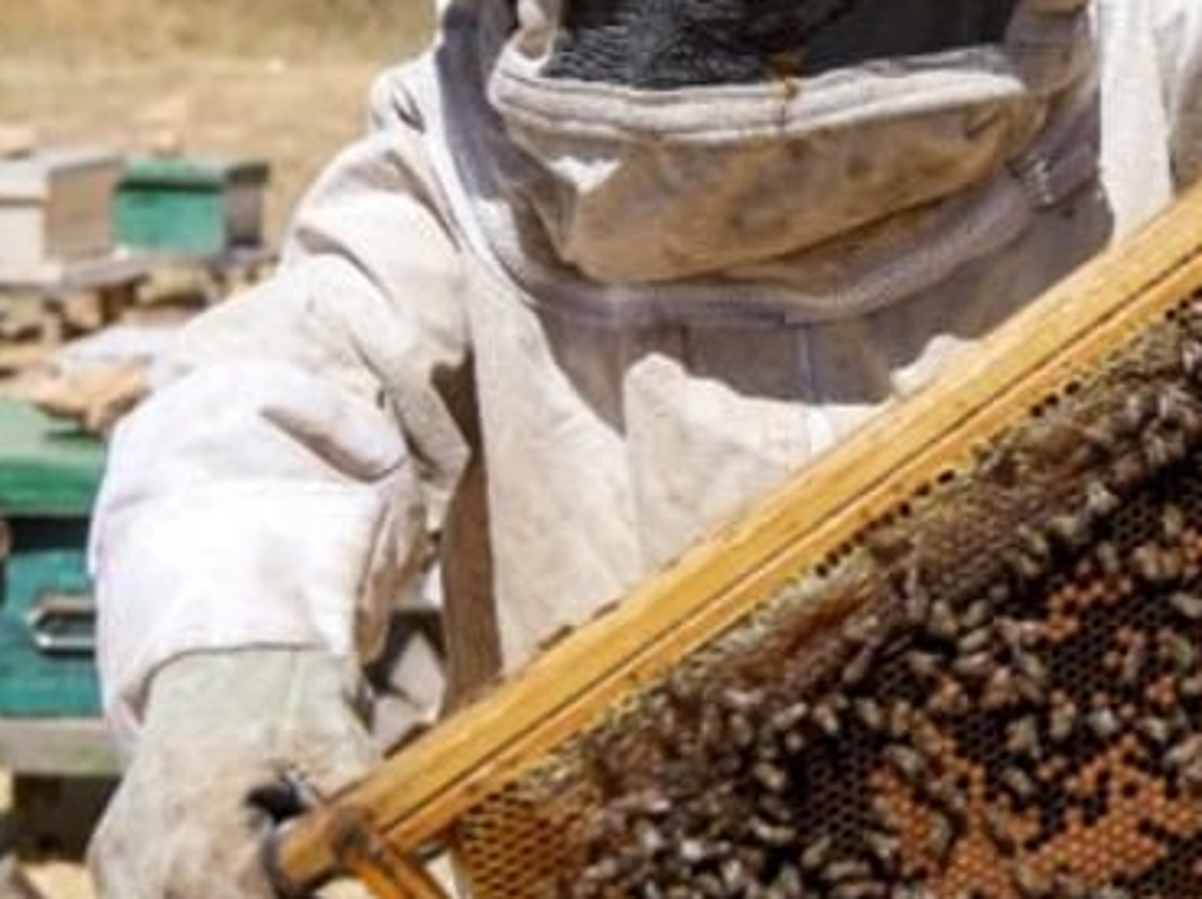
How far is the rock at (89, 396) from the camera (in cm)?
610.9
